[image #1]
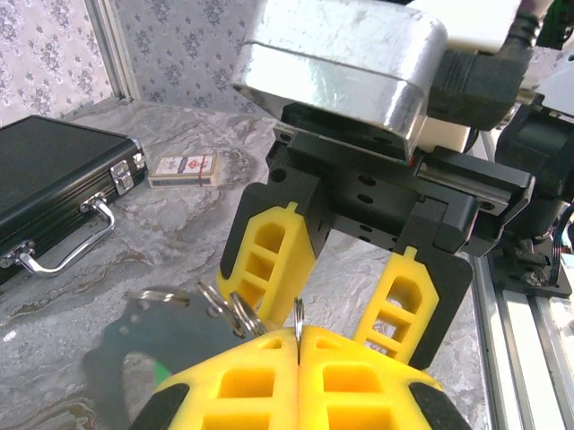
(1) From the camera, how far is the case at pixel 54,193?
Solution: I'd say 371 mm.
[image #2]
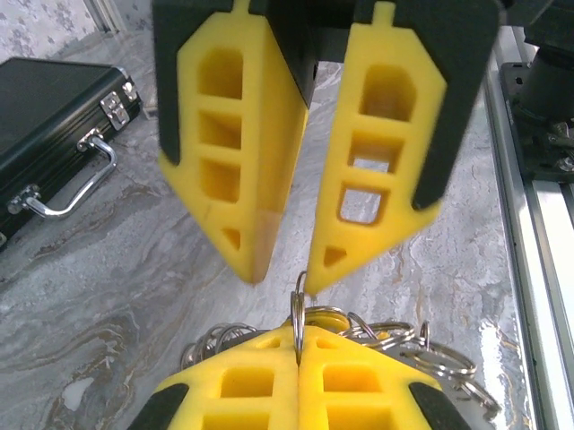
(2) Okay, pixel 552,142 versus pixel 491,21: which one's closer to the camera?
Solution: Pixel 491,21, it seems.
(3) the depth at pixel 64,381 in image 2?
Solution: About 250 mm.
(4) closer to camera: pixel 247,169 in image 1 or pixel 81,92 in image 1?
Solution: Going with pixel 247,169 in image 1.
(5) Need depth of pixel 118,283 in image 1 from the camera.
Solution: Roughly 352 mm from the viewpoint.
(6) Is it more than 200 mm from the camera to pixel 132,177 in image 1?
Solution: yep
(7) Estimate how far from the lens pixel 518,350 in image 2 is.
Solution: Roughly 228 mm from the viewpoint.
